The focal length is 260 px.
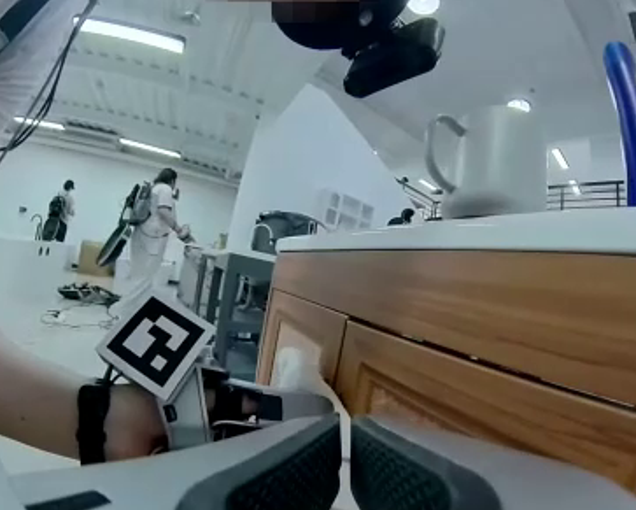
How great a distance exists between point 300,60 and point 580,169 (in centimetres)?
608.5

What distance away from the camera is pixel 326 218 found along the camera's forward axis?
4.361 m

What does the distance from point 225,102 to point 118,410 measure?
13.836 feet

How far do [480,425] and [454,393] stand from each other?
0.090ft

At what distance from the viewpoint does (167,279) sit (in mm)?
5922

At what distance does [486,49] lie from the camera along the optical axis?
11.299 feet

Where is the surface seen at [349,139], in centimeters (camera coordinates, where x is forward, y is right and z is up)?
(456.6, 53.7, 209.2)

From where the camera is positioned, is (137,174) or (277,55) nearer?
(277,55)

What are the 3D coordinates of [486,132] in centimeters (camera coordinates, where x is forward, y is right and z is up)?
(17.4, 12.8, 9.9)

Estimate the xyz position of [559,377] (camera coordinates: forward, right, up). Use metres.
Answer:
(0.095, 0.126, -0.062)

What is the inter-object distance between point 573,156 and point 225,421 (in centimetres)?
723.1

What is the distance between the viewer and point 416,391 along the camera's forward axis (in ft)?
0.583

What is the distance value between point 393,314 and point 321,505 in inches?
6.45

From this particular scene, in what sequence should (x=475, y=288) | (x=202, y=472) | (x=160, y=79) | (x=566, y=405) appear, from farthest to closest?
(x=160, y=79) → (x=475, y=288) → (x=566, y=405) → (x=202, y=472)

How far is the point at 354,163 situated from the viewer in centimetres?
462.3

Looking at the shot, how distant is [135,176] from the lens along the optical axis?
17.700 ft

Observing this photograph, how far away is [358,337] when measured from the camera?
0.255 m

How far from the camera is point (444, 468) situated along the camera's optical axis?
55mm

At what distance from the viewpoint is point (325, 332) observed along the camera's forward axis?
316 millimetres

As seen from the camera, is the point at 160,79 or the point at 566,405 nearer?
the point at 566,405

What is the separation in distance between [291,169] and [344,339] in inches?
146.57

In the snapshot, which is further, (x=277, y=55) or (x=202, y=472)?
(x=277, y=55)

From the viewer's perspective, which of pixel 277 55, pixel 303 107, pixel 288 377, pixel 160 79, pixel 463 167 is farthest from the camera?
pixel 303 107
